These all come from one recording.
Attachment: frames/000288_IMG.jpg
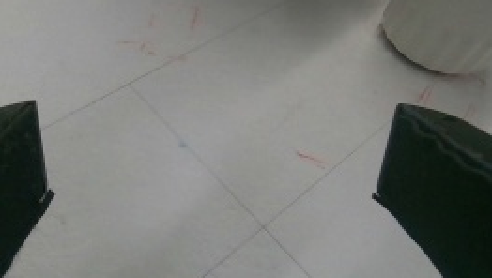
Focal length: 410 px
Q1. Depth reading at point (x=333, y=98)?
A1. Around 213 mm

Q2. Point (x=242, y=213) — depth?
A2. Around 165 mm

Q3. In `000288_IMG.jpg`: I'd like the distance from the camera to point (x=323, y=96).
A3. Around 212 mm

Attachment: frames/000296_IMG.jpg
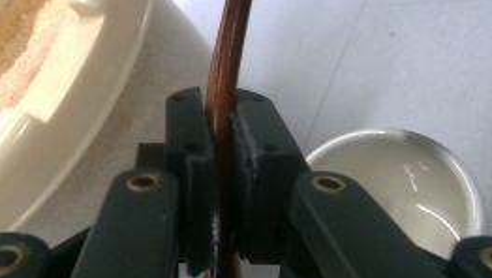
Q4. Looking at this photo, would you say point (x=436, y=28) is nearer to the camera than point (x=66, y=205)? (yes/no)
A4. No

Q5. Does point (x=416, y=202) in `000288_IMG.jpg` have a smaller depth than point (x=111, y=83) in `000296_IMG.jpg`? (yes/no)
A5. Yes

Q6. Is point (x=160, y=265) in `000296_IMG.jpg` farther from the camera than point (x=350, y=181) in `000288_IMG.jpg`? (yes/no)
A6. No

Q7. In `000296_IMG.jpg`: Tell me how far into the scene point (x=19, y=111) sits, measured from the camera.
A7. Around 125 mm

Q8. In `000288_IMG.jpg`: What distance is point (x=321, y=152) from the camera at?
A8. Around 191 mm

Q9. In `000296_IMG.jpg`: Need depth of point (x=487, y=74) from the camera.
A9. Around 217 mm

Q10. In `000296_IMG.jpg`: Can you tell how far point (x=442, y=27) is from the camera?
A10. Around 242 mm

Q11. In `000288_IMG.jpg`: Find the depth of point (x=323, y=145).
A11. Around 194 mm

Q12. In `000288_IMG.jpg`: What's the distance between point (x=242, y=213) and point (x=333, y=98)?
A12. Around 82 mm

